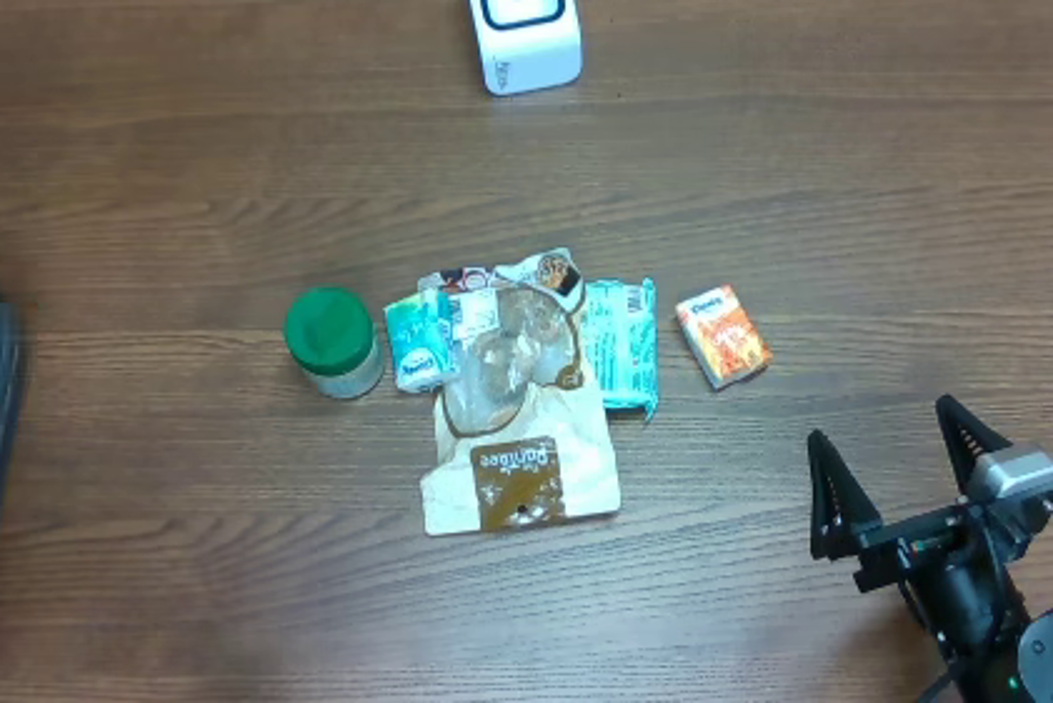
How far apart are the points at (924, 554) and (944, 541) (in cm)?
1.6
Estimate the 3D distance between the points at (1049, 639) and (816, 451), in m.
0.186
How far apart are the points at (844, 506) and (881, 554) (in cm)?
3.6
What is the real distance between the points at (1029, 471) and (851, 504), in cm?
11.8
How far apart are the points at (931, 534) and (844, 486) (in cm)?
5.7
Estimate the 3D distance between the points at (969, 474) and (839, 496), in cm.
12.0
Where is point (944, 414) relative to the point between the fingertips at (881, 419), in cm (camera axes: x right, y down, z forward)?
4.6, -0.3, 1.3
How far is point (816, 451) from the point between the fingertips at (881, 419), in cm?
5.3
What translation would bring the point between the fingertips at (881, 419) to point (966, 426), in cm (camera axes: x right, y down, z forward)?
5.3, 0.4, -0.7
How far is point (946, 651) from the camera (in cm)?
68.4
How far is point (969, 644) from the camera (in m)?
0.670
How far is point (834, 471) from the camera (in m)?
0.708
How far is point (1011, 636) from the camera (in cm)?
60.9
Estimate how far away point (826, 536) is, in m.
0.721
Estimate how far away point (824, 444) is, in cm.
72.4
